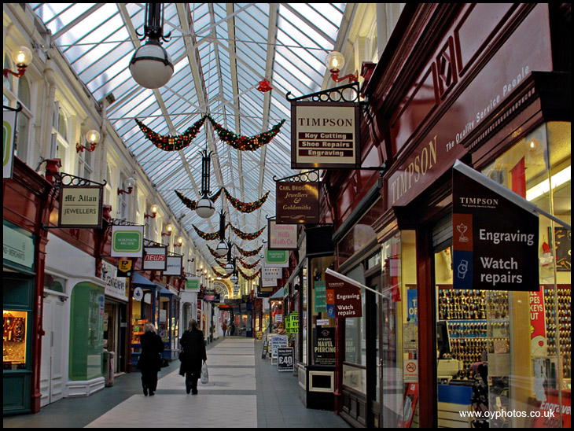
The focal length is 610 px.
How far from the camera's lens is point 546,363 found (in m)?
3.71

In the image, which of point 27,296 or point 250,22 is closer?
point 27,296

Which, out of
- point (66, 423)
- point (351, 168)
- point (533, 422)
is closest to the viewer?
point (533, 422)

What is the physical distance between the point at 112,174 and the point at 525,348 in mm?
17566

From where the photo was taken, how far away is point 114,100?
57.6 ft

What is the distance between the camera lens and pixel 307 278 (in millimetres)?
13492

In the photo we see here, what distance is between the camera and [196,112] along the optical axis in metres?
20.1

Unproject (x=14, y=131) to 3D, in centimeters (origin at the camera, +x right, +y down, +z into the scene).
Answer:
(-315, -97, 702)

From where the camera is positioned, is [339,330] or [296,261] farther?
[296,261]

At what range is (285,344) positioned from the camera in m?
21.8

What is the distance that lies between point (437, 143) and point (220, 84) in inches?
636

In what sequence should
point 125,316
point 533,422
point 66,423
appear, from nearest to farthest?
point 533,422, point 66,423, point 125,316

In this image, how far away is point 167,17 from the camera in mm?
15594

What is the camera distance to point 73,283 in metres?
13.5

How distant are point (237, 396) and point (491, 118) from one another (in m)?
10.0

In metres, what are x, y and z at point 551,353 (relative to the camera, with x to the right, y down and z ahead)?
(1.59, 0.83, 3.66)

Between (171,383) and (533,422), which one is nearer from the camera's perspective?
(533,422)

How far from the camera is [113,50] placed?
15617 mm

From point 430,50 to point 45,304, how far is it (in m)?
9.39

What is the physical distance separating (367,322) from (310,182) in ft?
12.0

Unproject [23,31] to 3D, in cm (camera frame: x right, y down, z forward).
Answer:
(-494, -345, 1138)

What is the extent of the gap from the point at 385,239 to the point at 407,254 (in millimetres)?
580

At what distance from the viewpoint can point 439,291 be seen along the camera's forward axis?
6637 mm
